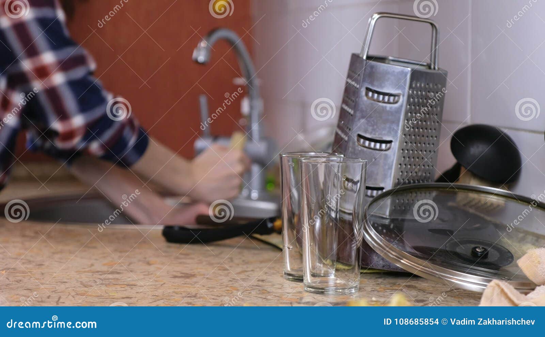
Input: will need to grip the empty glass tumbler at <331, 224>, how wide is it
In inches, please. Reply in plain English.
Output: I'd say 2 in.
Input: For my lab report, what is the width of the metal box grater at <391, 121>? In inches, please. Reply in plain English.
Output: Maybe 4 in.
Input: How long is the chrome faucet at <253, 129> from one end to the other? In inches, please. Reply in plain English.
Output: Around 13 in long.
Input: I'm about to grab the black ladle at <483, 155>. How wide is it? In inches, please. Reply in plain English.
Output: Best guess: 3 in.
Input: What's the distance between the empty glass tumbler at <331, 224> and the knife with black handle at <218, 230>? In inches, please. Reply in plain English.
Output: 9 in
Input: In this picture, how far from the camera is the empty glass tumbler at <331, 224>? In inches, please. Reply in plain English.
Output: Estimated at 31 in.
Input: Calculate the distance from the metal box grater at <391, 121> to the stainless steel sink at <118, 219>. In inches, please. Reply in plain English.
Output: Straight line: 27 in.
